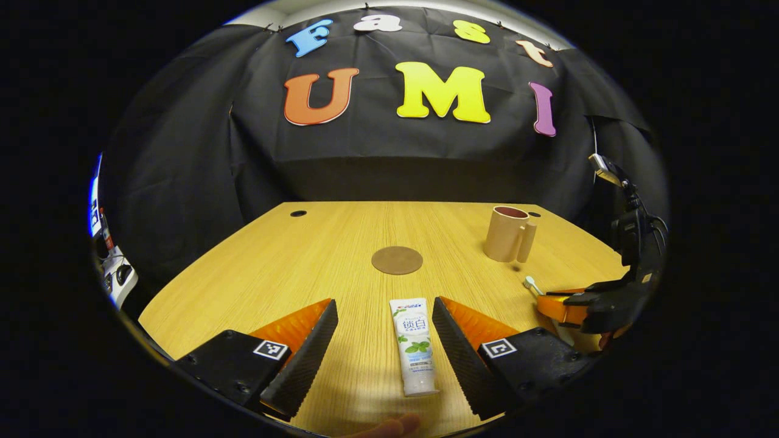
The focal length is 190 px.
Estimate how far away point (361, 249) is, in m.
0.365
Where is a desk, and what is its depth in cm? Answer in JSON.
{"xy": [292, 261], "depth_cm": 31.3}
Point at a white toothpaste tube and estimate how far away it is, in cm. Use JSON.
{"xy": [414, 346], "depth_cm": 15.3}
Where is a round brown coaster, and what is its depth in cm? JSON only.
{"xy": [396, 260], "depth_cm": 32.6}
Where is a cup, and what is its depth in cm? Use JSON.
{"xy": [509, 233], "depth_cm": 28.1}
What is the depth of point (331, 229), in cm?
45.8
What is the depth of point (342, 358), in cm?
14.9
